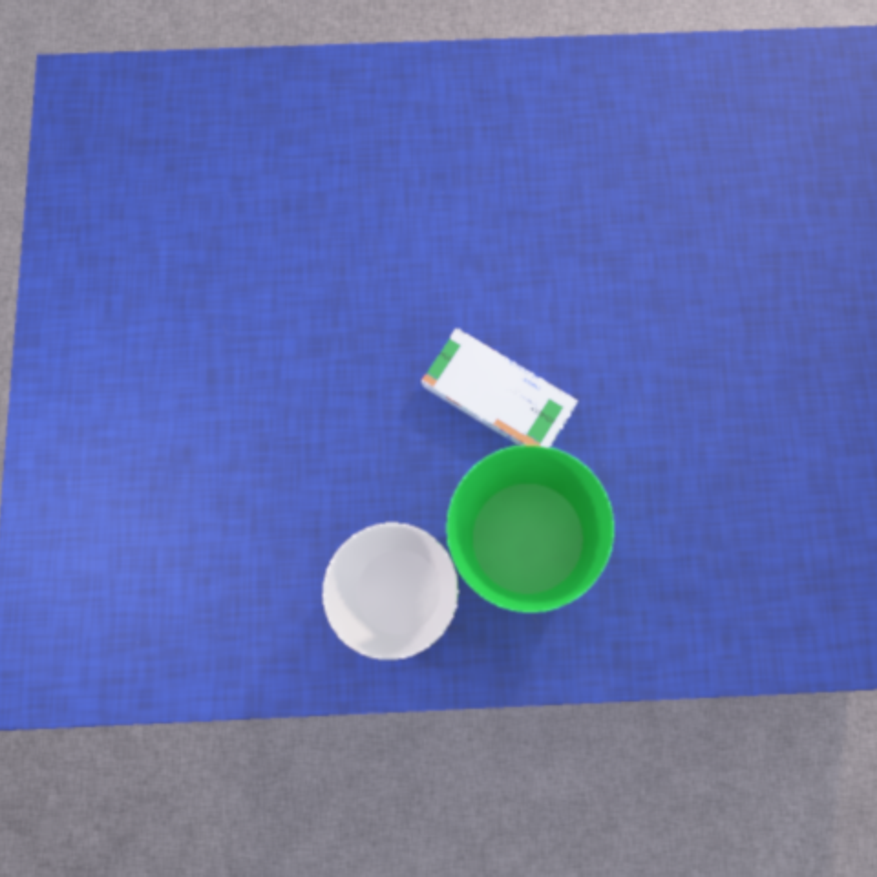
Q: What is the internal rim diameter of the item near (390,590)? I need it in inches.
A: 4.6 in.
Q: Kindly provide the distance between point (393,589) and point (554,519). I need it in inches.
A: 6.6 in.
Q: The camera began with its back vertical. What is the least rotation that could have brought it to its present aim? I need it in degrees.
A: 77 degrees.
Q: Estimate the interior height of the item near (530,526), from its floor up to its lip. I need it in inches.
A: 4.3 in.
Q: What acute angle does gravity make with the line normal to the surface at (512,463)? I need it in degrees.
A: 82 degrees.
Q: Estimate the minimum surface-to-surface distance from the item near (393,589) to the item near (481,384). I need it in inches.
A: 5.0 in.
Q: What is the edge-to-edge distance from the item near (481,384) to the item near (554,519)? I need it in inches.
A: 0.9 in.
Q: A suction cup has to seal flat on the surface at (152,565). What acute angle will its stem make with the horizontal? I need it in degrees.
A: 90 degrees.
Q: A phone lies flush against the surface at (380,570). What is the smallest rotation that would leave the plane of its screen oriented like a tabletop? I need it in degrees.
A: 0 degrees.
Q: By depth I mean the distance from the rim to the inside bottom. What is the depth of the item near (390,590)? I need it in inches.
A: 2.1 in.
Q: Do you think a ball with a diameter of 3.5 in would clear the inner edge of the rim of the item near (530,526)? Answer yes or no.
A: Yes.
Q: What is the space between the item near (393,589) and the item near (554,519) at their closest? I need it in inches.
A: 0.4 in.
